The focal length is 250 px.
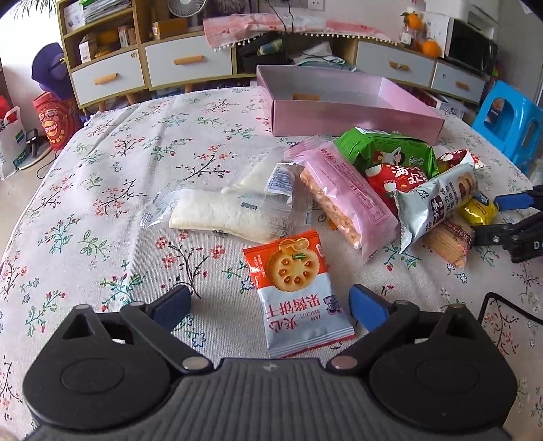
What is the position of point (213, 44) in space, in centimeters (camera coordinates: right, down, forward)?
(-22.3, -74.7, 79.7)

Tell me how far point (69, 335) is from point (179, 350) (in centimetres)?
4.5

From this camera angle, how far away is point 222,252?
175 mm

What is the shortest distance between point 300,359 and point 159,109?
0.418 metres

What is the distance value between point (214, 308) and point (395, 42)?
1.302 m

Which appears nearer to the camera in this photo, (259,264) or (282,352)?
(282,352)

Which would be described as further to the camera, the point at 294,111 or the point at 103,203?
the point at 294,111

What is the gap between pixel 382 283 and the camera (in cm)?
15.6

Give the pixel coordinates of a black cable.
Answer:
(510, 304)

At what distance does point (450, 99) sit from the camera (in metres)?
1.037

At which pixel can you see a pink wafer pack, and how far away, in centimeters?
(346, 200), 16.0 centimeters

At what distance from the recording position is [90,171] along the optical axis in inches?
9.57

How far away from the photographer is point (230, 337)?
135mm

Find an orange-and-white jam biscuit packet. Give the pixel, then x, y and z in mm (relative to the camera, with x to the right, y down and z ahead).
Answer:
(294,292), at (15, 35, 141)

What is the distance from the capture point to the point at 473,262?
0.550 ft

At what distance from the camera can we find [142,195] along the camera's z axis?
0.213 metres

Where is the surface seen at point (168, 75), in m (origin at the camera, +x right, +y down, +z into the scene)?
(-0.429, -0.665, 0.870)

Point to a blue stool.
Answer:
(509, 119)

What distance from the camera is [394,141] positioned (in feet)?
0.665

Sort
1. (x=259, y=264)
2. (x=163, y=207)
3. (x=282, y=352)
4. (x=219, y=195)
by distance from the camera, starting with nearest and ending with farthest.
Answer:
(x=282, y=352) < (x=259, y=264) < (x=219, y=195) < (x=163, y=207)
